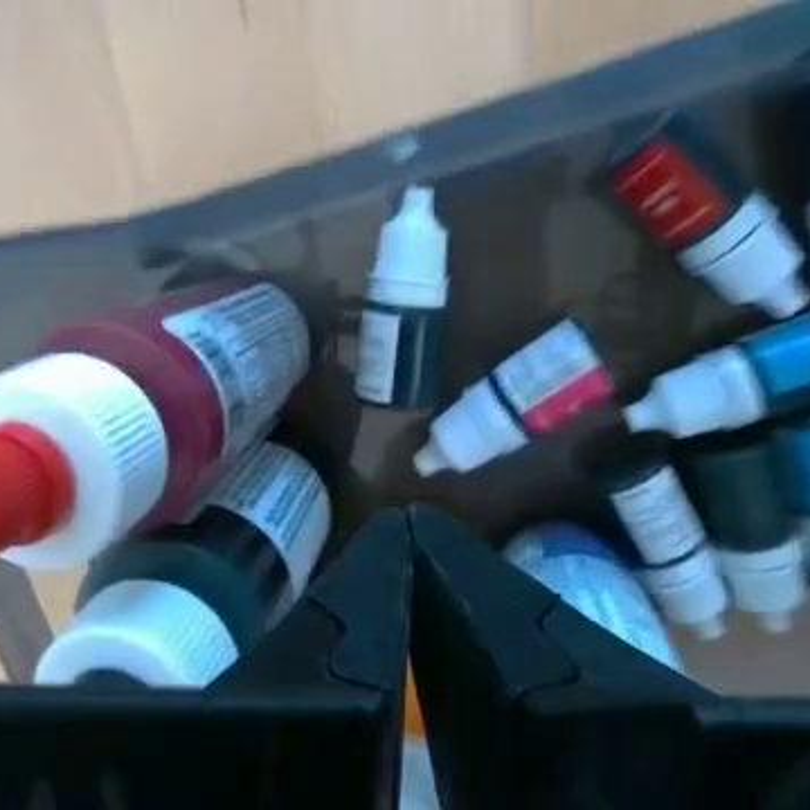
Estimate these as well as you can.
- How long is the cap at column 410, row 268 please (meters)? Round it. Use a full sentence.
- Taking its longest dimension, the cap at column 410, row 268 measures about 0.03 meters.
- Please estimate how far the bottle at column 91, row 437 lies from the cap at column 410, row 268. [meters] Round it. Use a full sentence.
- Between the bottle at column 91, row 437 and the cap at column 410, row 268, the distance is 0.09 meters.
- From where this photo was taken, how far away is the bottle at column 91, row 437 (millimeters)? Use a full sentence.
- The bottle at column 91, row 437 sits 102 millimeters from the camera.
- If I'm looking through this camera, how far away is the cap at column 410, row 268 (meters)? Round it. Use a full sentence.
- The estimated depth of the cap at column 410, row 268 from the camera is 0.16 meters.
